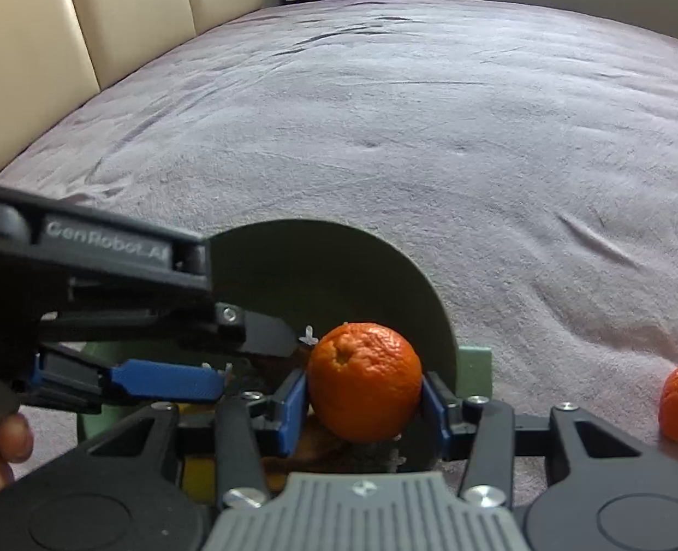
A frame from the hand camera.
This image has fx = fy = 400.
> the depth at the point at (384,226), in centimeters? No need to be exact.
35 cm.
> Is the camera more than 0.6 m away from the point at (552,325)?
No.
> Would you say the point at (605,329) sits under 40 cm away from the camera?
Yes.
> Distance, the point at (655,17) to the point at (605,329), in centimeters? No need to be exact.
215 cm.
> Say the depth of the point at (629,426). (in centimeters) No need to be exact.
19 cm.
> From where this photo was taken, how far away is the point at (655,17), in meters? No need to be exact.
1.25 m.
